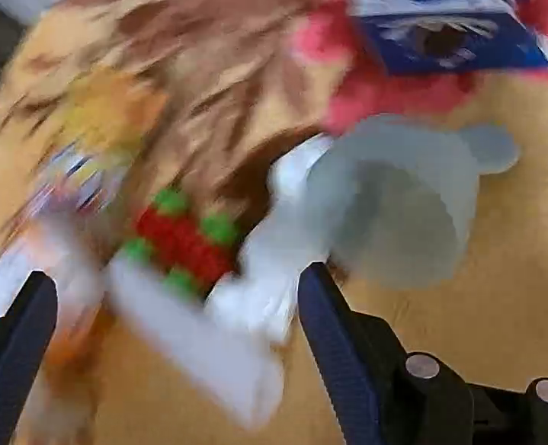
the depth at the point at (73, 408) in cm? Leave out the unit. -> 25
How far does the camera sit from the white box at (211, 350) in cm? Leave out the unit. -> 19
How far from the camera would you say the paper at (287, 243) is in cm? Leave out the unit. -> 19
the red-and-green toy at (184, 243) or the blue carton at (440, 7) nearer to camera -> blue carton
